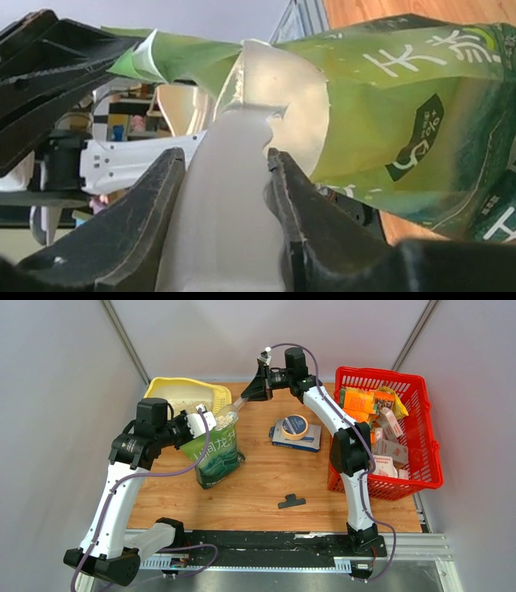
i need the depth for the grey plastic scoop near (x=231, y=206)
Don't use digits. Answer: eleven centimetres
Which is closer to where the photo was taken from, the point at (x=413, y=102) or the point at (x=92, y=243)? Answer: the point at (x=92, y=243)
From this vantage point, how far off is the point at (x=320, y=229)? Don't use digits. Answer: nine centimetres
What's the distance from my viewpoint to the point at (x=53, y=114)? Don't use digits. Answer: thirty-three centimetres
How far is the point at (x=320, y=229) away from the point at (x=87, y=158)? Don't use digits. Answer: sixty centimetres
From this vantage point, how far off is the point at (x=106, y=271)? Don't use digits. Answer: seven centimetres
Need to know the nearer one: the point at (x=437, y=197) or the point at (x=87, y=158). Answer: the point at (x=437, y=197)
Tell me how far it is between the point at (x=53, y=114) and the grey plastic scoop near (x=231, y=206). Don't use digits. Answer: twenty-six centimetres
